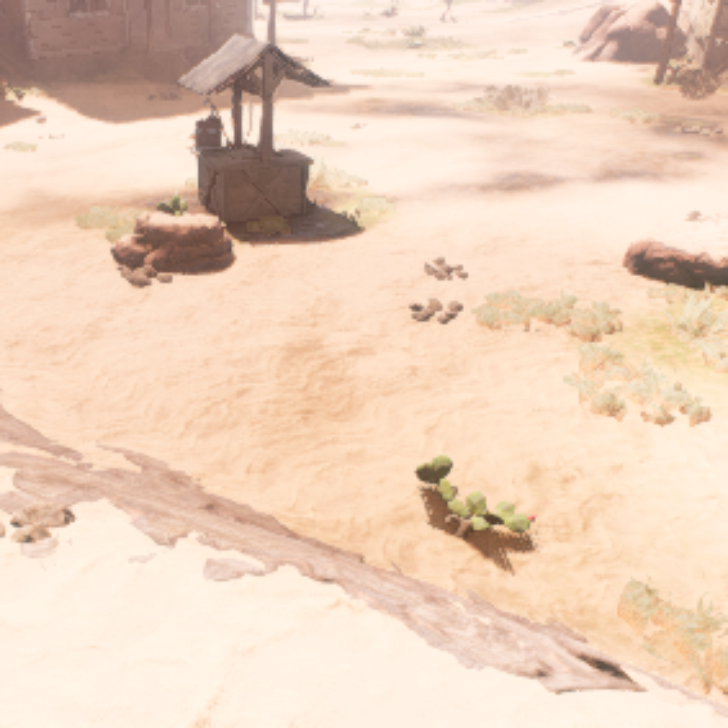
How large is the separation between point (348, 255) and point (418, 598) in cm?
906

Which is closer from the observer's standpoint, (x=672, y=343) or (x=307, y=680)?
(x=307, y=680)

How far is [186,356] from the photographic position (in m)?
8.04

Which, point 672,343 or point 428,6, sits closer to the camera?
point 672,343

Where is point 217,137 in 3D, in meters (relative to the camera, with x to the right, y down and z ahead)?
(-2.31, -3.39, 12.74)

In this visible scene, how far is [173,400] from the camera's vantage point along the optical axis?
7.27 meters

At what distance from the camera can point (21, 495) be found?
8.51 ft

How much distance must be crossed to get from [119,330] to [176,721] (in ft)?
25.3

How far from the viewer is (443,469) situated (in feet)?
19.1

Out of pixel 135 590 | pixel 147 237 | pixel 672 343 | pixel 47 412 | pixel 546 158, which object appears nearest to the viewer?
pixel 135 590

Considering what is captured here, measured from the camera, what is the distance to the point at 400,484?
6.26m

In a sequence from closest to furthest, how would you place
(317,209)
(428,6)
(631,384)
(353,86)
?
(631,384), (317,209), (353,86), (428,6)

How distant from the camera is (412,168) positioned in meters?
15.7

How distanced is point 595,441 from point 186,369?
3.65 metres

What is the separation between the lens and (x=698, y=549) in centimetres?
582

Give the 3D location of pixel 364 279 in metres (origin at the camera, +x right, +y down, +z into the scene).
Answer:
(-0.08, -0.99, 10.36)

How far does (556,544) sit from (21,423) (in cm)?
405

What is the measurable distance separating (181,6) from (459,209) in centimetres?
1716

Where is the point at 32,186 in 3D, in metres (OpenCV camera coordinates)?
(-5.70, -3.02, 13.65)

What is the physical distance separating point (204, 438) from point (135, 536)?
15.1 ft

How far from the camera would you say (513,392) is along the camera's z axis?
7.79 m

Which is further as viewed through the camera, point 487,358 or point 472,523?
point 487,358

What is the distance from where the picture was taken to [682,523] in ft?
20.0
